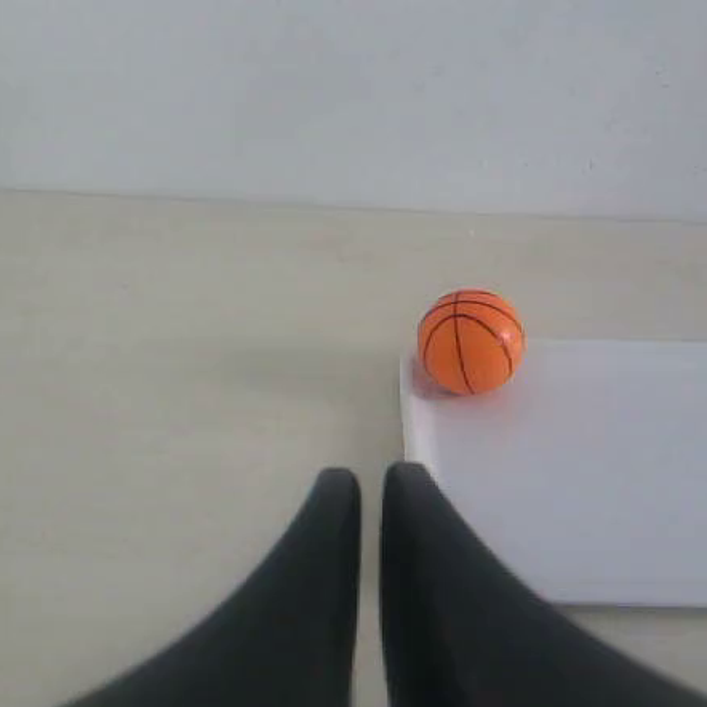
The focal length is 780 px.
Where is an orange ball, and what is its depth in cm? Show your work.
Pixel: (471, 339)
Opposite edges: (416, 343), (525, 343)
Apparent size = 525 − 416 = 109 px
True size ≈ 6.0 cm
Depth = focal length × true size / apparent size = 780 × 6.0 / 109 = 42.9 cm
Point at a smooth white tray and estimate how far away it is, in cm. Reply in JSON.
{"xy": [695, 512], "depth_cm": 38.1}
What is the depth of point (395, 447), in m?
0.415
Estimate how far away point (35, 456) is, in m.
0.399
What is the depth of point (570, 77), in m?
0.595
